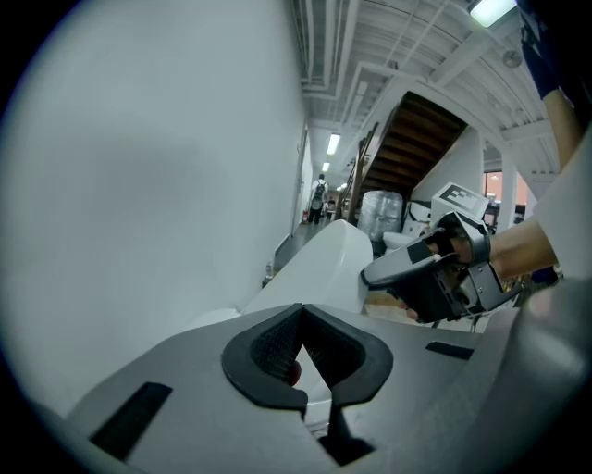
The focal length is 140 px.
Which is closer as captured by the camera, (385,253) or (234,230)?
(234,230)

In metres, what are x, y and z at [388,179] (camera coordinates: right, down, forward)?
(1.904, -1.235, 2.614)

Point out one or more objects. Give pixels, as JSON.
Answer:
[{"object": "lid", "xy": [324, 260]}]

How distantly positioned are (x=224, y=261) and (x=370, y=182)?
332.8cm

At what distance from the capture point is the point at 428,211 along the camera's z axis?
1.83 m

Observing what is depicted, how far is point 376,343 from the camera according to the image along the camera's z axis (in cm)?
5.2

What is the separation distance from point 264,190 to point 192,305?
84.0 centimetres

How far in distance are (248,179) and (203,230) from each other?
411 mm

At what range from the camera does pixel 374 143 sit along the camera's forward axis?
90.08 inches

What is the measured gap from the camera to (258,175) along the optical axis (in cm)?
84.5

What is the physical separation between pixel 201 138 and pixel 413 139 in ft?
9.31

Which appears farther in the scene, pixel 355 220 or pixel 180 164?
pixel 355 220

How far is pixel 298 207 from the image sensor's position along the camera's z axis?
2772 millimetres

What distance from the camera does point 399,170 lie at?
2346mm

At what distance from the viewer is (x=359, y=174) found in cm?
295.1

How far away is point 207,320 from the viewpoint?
40.6 cm

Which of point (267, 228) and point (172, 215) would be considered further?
point (267, 228)

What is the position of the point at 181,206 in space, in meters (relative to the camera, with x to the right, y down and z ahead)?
(-0.345, -0.085, 0.332)
